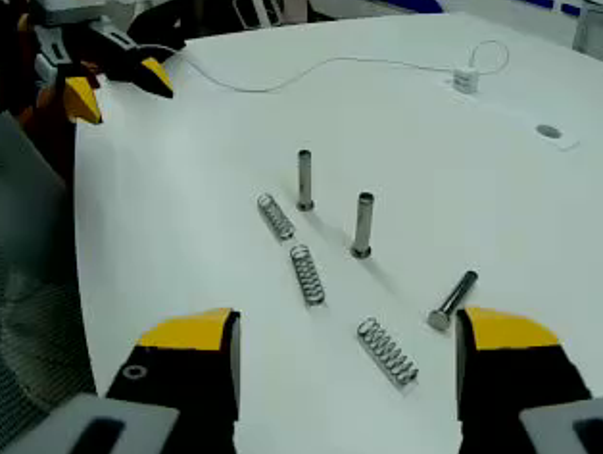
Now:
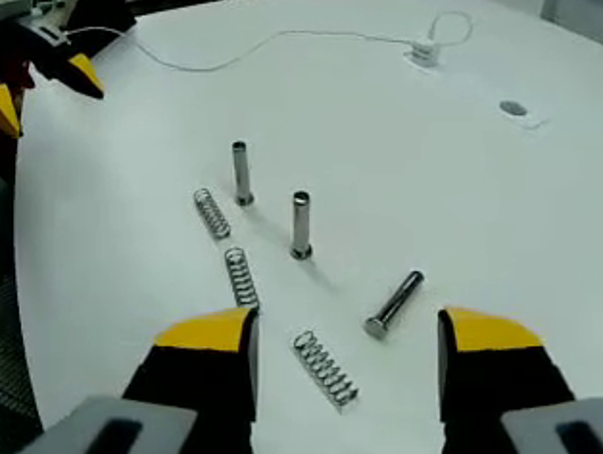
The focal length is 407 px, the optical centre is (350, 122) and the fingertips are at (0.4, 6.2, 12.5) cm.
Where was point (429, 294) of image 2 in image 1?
[478, 292]
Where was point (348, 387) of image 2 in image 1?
[409, 368]
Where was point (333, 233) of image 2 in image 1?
[390, 236]
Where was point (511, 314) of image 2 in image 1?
[532, 314]
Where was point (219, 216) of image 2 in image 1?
[283, 218]
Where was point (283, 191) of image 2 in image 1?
[343, 197]
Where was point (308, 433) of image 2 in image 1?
[364, 413]
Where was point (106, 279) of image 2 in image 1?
[171, 274]
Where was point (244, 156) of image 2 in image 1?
[309, 165]
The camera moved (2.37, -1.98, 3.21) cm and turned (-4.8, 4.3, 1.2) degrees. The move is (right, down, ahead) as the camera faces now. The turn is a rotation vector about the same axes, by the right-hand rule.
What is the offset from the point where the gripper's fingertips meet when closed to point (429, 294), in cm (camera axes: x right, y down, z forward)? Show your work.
Match in image 1: (478, 292)
Lens distortion: significant, but it mostly cancels in the depth
Corrected for the turn = (478, 292) rotated by (4.8, -4.3, -1.2) degrees = (445, 248)
Parallax in y = 248 − 294 = -46 px
Pixels from centre = 248 − 122 = 126 px
Depth = (focal length × move down − pixels from centre × move ahead) / parallax = (407 × (-1.98) − 126 × 3.21) / (-46) = (-805.86 − 404.46) / (-46) = -1210.32 / (-46) = 26.3 cm
Right of the camera ≈ 5.5 cm
Down from the camera ≈ 12.0 cm
From the fingertips = (right, down, depth) − fingertips = (5.5, 12.0, 26.3) − (0.4, 6.2, 12.5) = (5.1, 5.8, 13.8) cm
Between the fingers? no
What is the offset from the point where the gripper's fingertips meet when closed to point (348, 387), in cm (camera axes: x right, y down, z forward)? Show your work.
Match in image 1: (409, 368)
Lens distortion: too large to triangulate
Estimated depth ≈ 20.5 cm
Right of the camera ≈ -0.1 cm
Down from the camera ≈ 15.7 cm
From the fingertips = (right, down, depth) − fingertips = (-0.1, 15.7, 20.5) − (0.4, 6.2, 12.5) = (-0.5, 9.5, 8.0) cm
Between the fingers? no
